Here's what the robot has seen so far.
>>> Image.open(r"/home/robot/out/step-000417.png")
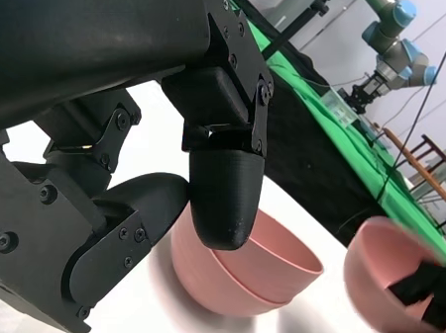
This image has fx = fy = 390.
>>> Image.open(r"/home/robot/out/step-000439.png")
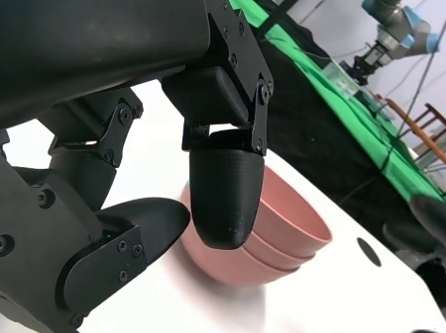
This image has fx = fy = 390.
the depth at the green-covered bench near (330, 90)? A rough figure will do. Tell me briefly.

That's 1023 mm.

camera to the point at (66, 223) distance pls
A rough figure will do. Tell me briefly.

I'd estimate 95 mm.

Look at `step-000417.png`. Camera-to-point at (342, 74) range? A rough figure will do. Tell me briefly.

Looks like 1882 mm.

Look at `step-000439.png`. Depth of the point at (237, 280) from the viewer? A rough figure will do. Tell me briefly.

About 294 mm from the camera.

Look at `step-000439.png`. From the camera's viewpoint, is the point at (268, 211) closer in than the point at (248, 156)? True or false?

False

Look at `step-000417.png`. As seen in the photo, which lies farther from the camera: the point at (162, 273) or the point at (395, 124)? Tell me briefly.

The point at (395, 124) is more distant.

